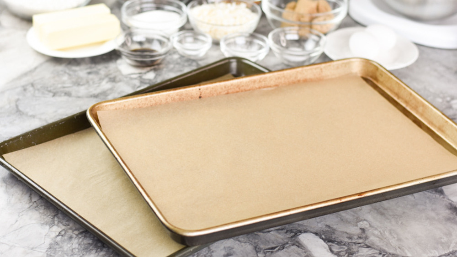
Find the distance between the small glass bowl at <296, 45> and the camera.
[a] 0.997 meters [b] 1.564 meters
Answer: [a]
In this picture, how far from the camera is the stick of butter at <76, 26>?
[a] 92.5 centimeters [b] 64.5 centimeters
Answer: [a]
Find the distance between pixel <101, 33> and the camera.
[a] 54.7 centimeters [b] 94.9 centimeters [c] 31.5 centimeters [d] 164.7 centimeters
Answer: [b]
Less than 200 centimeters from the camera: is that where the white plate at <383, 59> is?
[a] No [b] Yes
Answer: [b]
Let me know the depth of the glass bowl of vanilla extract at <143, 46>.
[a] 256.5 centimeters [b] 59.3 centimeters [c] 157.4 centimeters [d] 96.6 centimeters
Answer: [d]
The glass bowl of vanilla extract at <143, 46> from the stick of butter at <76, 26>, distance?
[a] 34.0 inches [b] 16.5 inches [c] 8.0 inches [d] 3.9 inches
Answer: [d]
